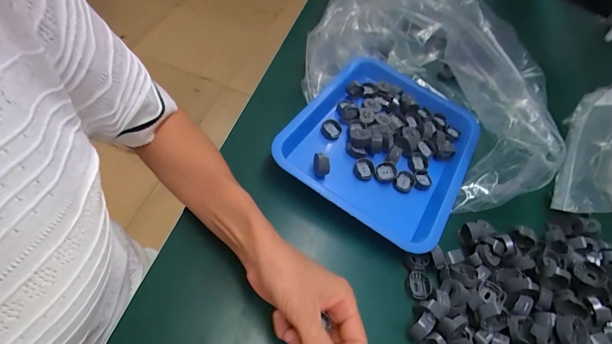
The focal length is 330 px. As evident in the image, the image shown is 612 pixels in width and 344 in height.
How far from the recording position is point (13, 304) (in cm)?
19.0

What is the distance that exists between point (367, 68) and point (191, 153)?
0.324 meters

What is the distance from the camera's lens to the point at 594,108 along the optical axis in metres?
0.487

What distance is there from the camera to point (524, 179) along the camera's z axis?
381 mm

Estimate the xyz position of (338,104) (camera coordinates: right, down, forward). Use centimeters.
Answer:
(4.7, -10.0, 47.9)

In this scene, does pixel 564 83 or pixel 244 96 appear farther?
pixel 244 96

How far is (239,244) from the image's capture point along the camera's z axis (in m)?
0.297

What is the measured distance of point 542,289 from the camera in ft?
1.183

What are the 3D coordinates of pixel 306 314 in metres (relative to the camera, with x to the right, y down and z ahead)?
(0.000, 0.109, 0.249)

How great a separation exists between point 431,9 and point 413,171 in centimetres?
22.1

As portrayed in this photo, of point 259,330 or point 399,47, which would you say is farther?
point 399,47

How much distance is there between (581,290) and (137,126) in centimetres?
50.8

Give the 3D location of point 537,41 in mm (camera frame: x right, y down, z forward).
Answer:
(727, -409, 1019)

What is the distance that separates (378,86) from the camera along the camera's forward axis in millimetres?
513

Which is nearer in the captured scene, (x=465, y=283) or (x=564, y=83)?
(x=465, y=283)

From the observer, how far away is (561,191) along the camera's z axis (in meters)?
0.449

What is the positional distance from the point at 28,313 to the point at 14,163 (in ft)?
0.301

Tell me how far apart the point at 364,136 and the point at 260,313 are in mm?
252

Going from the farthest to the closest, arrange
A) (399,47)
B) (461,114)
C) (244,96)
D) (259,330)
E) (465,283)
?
1. (244,96)
2. (399,47)
3. (461,114)
4. (465,283)
5. (259,330)

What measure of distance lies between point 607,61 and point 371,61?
853 millimetres

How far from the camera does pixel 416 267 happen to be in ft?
1.206

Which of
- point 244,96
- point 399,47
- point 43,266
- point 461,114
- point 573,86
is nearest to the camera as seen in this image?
point 43,266

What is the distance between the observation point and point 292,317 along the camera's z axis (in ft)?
0.825
